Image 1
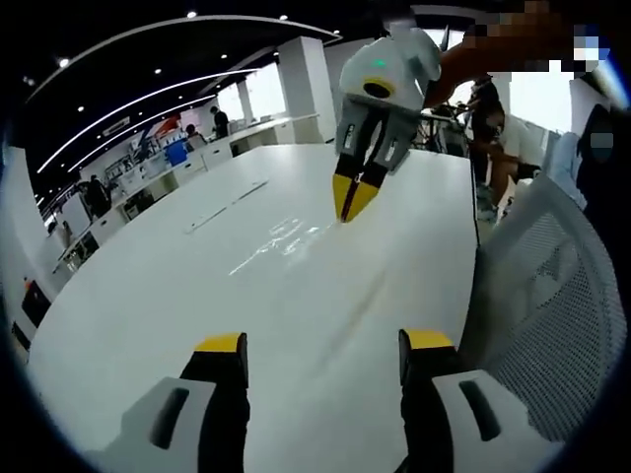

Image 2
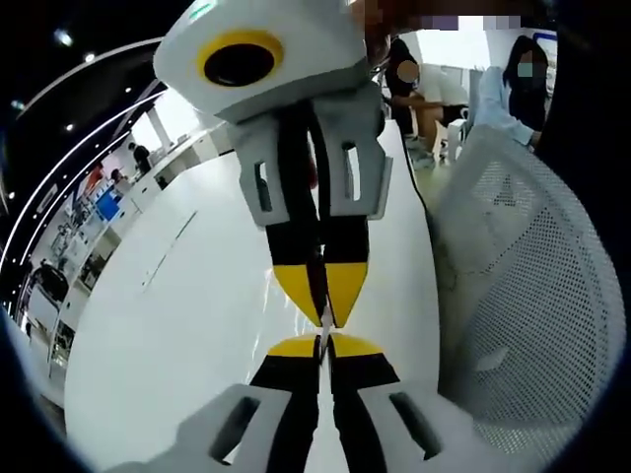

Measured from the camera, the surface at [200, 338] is 24.6 cm away.
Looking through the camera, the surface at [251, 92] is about 7.1 cm away.
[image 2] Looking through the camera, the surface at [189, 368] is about 21.1 cm away.
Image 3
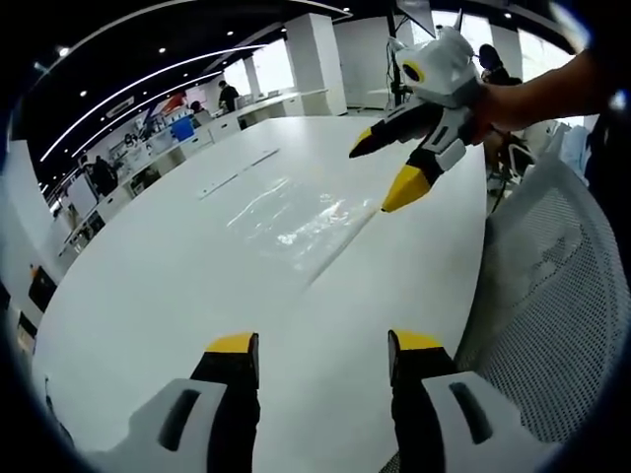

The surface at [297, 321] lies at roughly 20.7 cm from the camera.
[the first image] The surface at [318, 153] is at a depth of 82.4 cm.
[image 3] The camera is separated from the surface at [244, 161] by 59.3 cm.
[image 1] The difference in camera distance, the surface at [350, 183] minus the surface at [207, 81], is -335.8 cm.
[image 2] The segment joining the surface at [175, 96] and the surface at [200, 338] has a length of 530.0 cm.
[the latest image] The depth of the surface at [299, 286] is 23.9 cm.
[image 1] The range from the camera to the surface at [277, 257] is 33.3 cm.
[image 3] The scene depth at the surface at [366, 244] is 26.9 cm.
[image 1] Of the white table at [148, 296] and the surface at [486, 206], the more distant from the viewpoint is the surface at [486, 206].
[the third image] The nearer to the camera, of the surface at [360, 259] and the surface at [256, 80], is the surface at [360, 259].
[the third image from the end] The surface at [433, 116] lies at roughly 61.2 cm from the camera.
